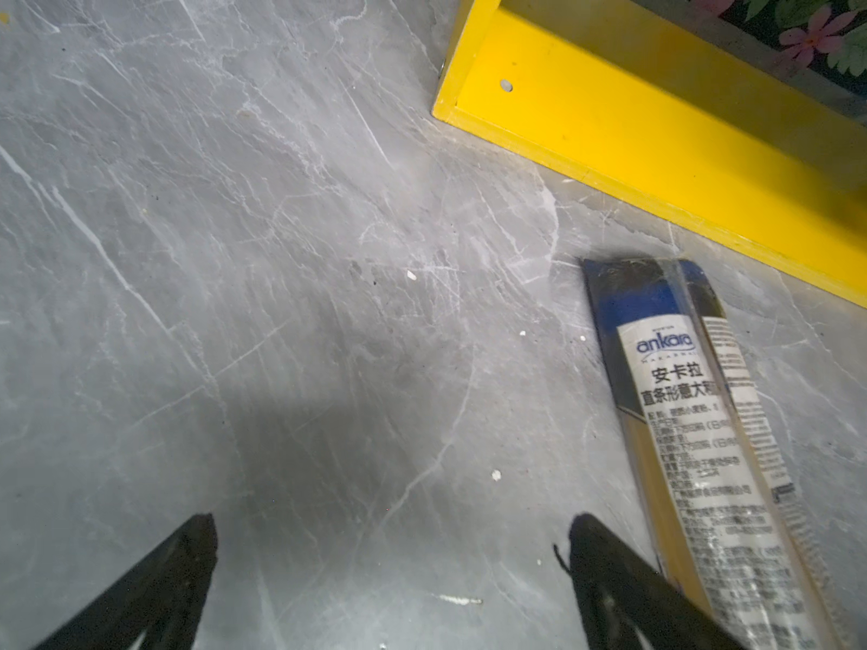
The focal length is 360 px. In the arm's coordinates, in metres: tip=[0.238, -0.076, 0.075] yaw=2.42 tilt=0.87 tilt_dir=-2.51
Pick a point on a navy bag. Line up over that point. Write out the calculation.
Navy bag: at (695, 429)
Where the gripper would land: (352, 516)
Gap right in the image ~ 0.160 m
Gap up in the image ~ 0.033 m
Image right, in the arm's axes = (cos(yaw), sin(yaw)) = (cos(2.42), sin(2.42)) = (-0.751, 0.661)
Image up, in the arm's axes = (-sin(yaw), cos(yaw)) = (-0.661, -0.751)
Move = gap right * image right + gap up * image up = 0.160 * (-0.751, 0.661) + 0.033 * (-0.661, -0.751) = (-0.142, 0.081) m
Target = tip + move = (0.238, -0.076) + (-0.142, 0.081) = (0.096, 0.005) m
Distance to move = sqrt((-0.142)**2 + 0.081**2) = 0.163 m
Lined up already (within 0.02 m)? 0.163 >= 0.02, so no
